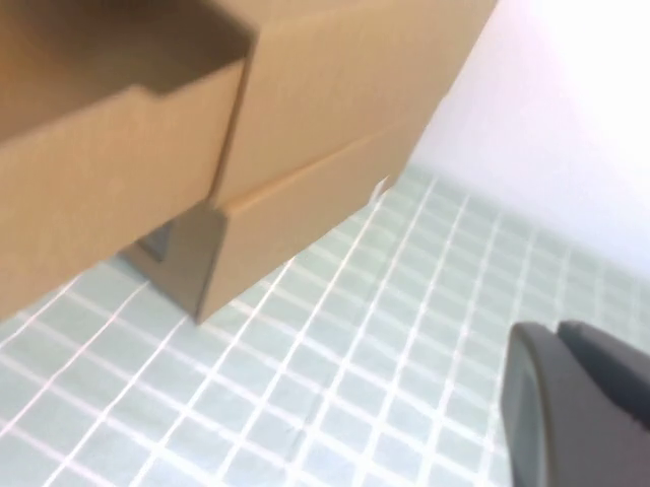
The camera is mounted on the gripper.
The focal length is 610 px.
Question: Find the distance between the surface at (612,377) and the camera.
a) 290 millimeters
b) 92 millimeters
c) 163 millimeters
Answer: b

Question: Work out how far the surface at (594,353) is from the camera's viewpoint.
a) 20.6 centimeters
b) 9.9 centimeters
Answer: b

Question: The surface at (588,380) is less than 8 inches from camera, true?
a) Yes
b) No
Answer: a

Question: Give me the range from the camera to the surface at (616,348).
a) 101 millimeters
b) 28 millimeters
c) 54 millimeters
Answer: a

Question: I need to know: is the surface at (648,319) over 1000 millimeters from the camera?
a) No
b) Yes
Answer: a

